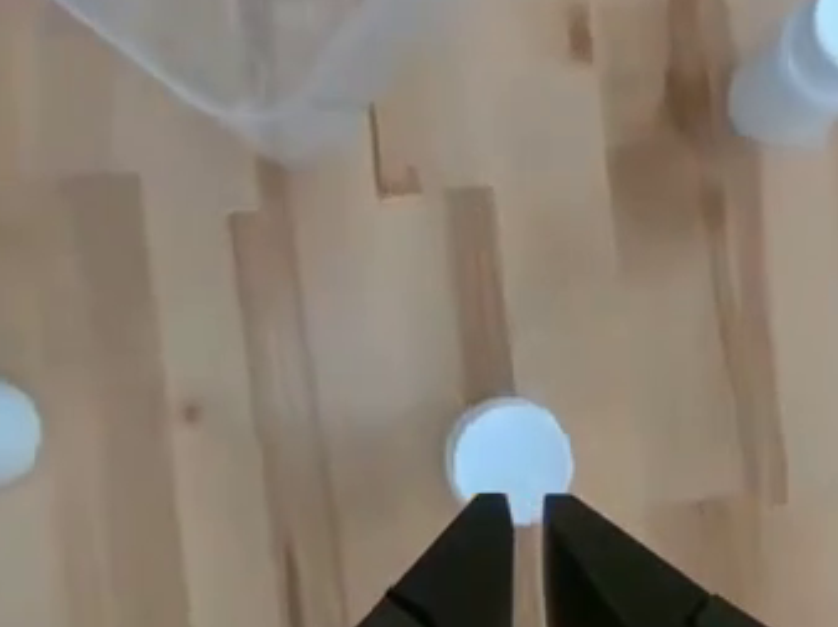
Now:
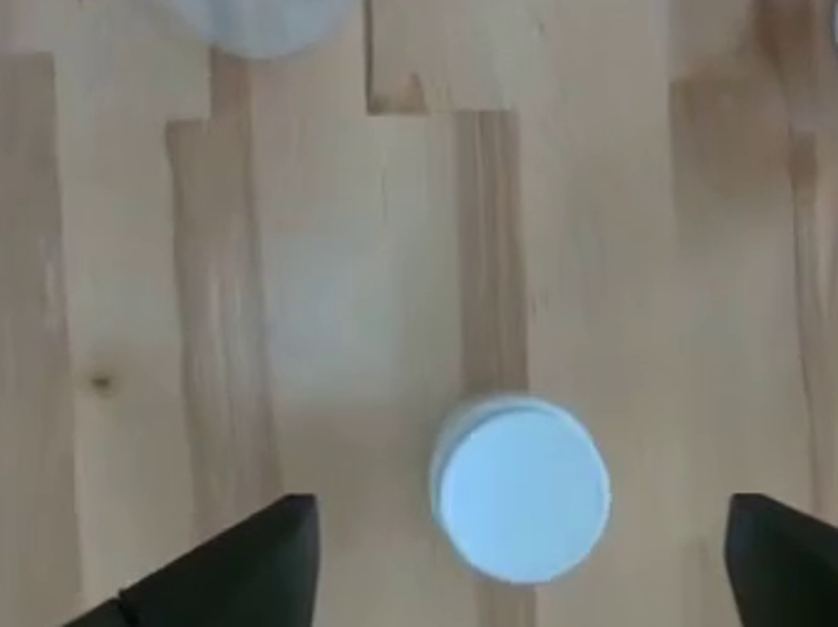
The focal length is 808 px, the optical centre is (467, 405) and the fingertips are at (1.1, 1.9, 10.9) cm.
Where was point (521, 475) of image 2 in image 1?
[509, 450]
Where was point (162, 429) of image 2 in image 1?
[239, 448]
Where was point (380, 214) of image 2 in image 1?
[393, 271]
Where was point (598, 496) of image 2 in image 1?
[564, 468]
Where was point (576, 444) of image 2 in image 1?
[548, 433]
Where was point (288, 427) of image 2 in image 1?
[335, 438]
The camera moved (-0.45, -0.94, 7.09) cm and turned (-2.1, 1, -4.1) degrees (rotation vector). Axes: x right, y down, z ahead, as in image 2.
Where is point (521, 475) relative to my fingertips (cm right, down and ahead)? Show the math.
Same point in image 1: (509, 450)
Lens distortion: small
Corrected for the turn = (509, 450) rotated by (2.1, -1, 4.1) degrees = (493, 423)
Parallax in y = 423 - 475 = -52 px
Pixels from centre = 423 - 405 = 18 px
Depth = (focal length · move down - pixels from centre · move ahead) / parallax = (808 · (-0.94) - 18 · 7.09) / (-52) = (-759.52 - 127.62) / (-52) = -887.14 / (-52) = 17.1 cm
Right of the camera = (x - centre x) · depth / focal length = (521 - 467) · 17.1 / 808 = 1.1 cm
Down from the camera = (y - centre y) · depth / focal length = (475 - 405) · 17.1 / 808 = 1.5 cm
Offset = (right, down, depth) - fingertips = (1.1, 1.5, 17.1) - (1.1, 1.9, 10.9) = (0.0, -0.4, 6.2) cm
Between the fingers? no
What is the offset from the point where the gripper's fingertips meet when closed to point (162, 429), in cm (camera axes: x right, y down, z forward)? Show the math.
Same point in image 1: (239, 448)
Lens distortion: small
Corrected for the turn = (239, 448) rotated by (2.1, -1, 4.1) degrees = (222, 402)
Parallax in x = 222 - 162 = 60 px
Pixels from centre = 222 - 467 = -245 px
Depth = (focal length · move right - pixels from centre · move ahead) / parallax = (808 · (-0.45) - (-245) · 7.09) / 60 = (-363.6 - (-1737.05)) / 60 = 1373.45 / 60 = 22.9 cm
Right of the camera = (x - centre x) · depth / focal length = (162 - 467) · 22.9 / 808 = -8.6 cm
Down from the camera = (y - centre y) · depth / focal length = (429 - 405) · 22.9 / 808 = 0.7 cm
Offset = (right, down, depth) - fingertips = (-8.6, 0.7, 22.9) - (1.1, 1.9, 10.9) = (-9.7, -1.2, 12.0) cm
Between the fingers? no
